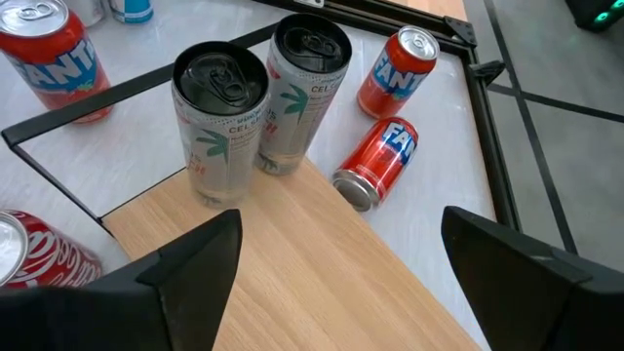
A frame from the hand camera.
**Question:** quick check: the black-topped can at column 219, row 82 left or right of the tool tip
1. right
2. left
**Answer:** 2.

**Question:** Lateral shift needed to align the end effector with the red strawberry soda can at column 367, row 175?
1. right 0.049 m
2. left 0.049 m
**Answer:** 1.

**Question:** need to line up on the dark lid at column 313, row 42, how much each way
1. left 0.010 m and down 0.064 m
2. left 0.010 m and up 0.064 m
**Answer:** 2.

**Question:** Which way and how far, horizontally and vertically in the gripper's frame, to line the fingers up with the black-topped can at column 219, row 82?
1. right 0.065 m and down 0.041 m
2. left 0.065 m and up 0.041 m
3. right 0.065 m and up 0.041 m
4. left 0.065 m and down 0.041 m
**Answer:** 2.

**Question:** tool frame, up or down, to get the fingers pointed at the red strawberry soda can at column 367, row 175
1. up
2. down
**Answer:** 2.

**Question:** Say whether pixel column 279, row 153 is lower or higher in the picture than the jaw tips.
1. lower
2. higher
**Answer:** 2.

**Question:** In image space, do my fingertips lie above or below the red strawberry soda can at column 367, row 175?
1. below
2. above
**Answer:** 1.

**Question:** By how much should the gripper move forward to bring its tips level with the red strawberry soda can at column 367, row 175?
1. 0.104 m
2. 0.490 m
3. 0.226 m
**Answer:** 3.

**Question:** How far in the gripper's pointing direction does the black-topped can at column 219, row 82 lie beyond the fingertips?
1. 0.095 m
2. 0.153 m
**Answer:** 1.

